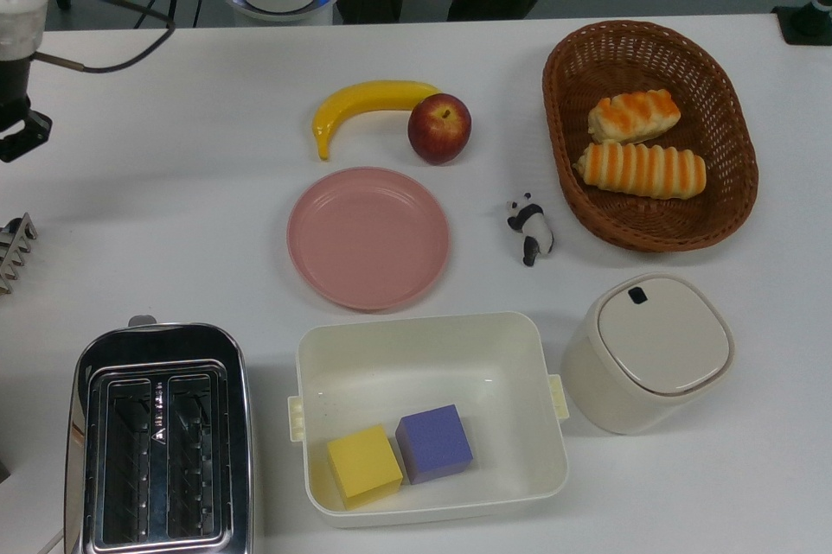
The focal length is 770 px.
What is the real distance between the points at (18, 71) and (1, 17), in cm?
6.9
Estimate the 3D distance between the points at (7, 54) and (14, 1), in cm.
5.0
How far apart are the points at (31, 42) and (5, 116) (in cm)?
9.7
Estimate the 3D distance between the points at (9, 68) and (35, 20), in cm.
5.4
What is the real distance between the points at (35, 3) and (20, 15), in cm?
1.6
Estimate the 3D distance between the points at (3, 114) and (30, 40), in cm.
10.0
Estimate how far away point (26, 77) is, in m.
0.698
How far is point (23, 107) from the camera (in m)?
0.721
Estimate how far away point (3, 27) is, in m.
0.621
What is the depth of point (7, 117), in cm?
72.6
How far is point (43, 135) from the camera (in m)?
0.744
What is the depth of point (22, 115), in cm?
72.6
